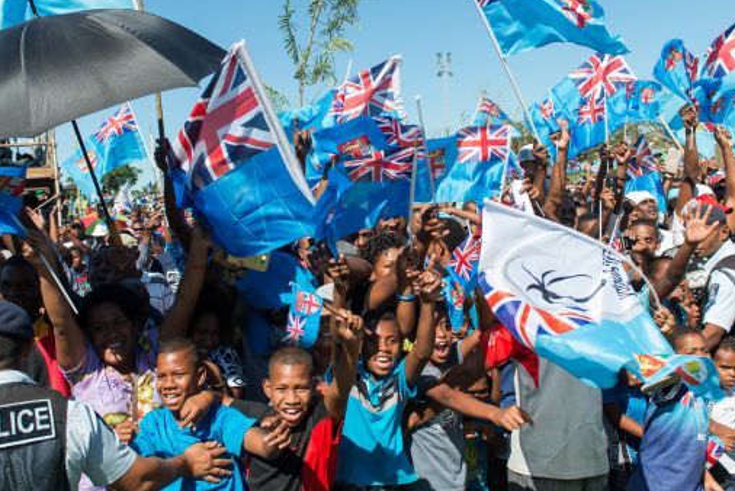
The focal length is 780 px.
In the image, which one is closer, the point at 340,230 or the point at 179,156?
the point at 179,156

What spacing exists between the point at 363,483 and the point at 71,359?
150 centimetres

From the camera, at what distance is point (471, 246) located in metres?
4.90

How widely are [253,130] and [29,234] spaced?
48.5 inches

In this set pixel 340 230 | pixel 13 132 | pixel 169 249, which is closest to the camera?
pixel 13 132

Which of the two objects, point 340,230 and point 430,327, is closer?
point 430,327

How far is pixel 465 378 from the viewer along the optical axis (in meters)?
4.22

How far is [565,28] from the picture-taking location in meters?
7.69

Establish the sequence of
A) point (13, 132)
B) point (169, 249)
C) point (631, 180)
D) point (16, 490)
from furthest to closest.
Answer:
1. point (631, 180)
2. point (169, 249)
3. point (13, 132)
4. point (16, 490)

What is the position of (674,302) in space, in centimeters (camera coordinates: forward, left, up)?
(545, -211, -39)

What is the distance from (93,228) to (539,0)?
8104mm

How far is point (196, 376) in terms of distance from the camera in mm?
3417

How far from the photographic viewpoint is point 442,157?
7182 mm

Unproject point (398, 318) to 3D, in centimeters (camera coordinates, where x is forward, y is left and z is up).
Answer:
(420, -17, -39)

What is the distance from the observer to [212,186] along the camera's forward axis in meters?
3.96

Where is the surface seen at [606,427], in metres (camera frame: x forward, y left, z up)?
(4.42, -1.32, -1.00)

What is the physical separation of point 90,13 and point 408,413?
2640 mm

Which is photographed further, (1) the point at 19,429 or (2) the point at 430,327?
(2) the point at 430,327

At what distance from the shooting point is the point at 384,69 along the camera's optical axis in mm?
7878

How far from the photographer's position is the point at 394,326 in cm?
388

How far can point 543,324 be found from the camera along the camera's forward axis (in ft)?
11.0

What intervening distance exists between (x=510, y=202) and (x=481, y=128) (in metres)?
0.82

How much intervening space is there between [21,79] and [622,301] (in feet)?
9.19
